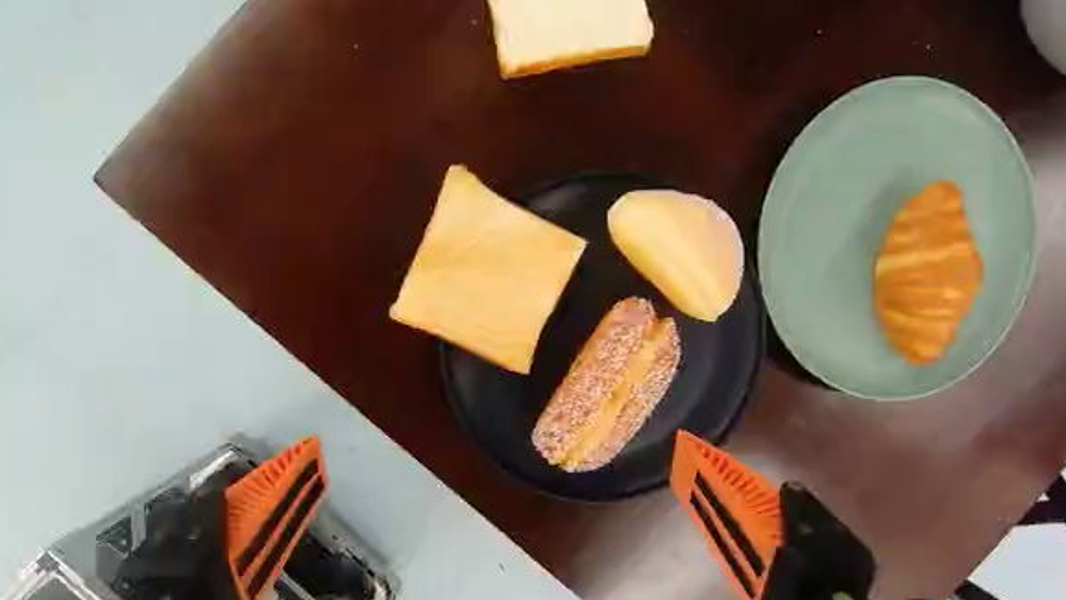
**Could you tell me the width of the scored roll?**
approximately 6.2 centimetres

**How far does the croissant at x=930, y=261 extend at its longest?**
approximately 13.6 centimetres

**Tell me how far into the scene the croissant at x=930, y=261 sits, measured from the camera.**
approximately 32.5 centimetres

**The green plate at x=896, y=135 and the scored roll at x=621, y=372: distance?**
approximately 28.9 centimetres

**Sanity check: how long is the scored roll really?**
approximately 12.7 centimetres

